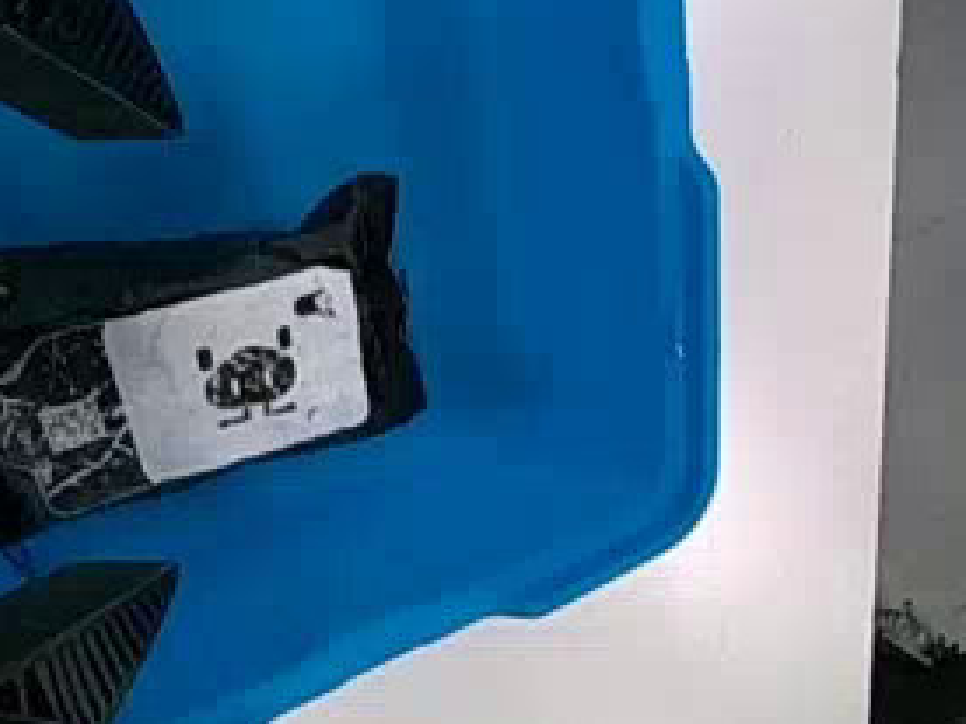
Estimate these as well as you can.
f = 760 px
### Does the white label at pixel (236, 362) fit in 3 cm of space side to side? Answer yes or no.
No.

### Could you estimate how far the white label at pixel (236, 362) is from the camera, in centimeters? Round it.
20 cm.

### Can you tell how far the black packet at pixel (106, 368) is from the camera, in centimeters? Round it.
19 cm.

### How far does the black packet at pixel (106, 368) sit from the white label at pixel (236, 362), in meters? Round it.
0.03 m.

